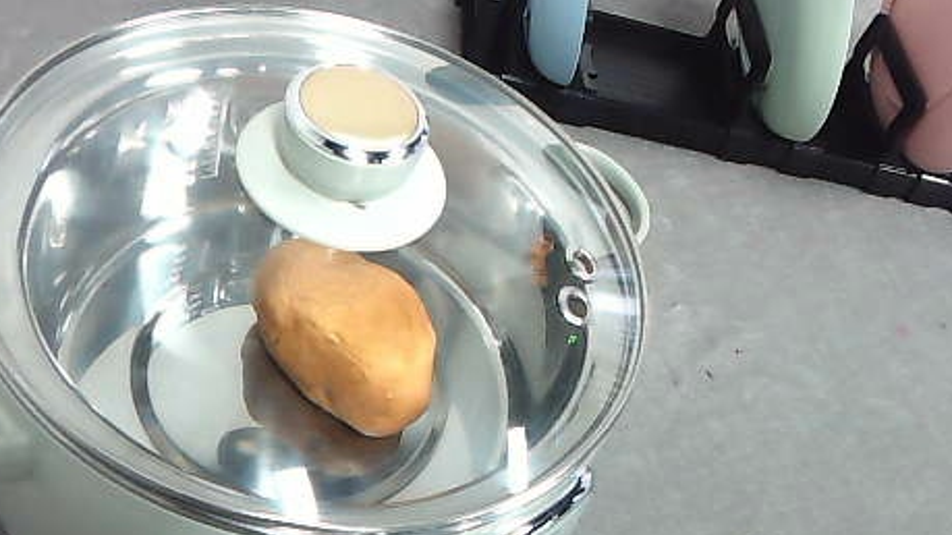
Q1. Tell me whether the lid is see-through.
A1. Yes, the lid is see-through.

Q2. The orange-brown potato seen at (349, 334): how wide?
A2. Width-wise, the orange-brown potato seen at (349, 334) comes in at 3 inches.

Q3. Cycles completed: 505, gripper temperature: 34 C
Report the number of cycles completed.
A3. 505 cycles

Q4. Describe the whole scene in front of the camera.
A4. A pot with a clear lid and a pale green knob sits on a grey surface, with an orange-brown potato-like item visible through the lid. Behind it, a black rack holds blue, green and pink items standing upright.

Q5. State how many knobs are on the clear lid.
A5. One knob

